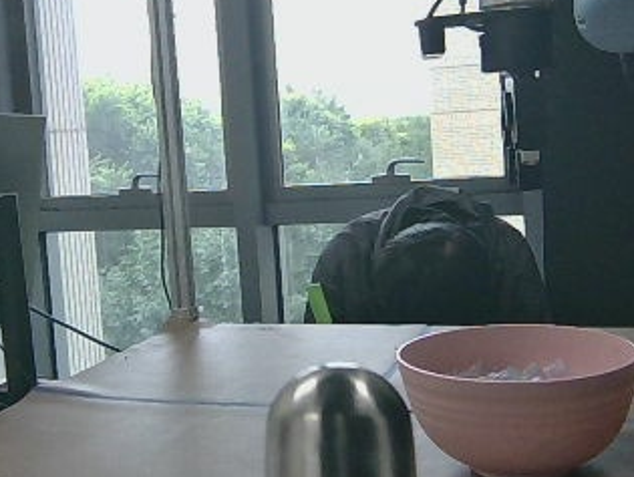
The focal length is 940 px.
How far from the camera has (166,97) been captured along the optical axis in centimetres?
146.5

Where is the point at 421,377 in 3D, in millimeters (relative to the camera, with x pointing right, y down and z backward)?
(82, 110, -749)

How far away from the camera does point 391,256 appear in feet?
5.41

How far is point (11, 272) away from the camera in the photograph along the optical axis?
1.25 metres

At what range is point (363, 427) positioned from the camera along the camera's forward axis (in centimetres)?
15.2

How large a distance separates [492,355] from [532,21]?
0.32 m

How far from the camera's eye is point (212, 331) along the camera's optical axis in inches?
56.45

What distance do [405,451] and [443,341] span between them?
0.74 meters

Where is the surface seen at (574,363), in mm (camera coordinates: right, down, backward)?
(233, 113, -863)

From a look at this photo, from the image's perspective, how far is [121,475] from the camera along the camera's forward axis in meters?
0.83

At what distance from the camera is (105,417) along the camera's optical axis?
1017 millimetres

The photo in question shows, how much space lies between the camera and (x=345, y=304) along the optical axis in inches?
65.76

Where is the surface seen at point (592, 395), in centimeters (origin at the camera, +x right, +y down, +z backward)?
(20.6, 11.7, -71.3)

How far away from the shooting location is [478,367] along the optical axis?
2.899 ft
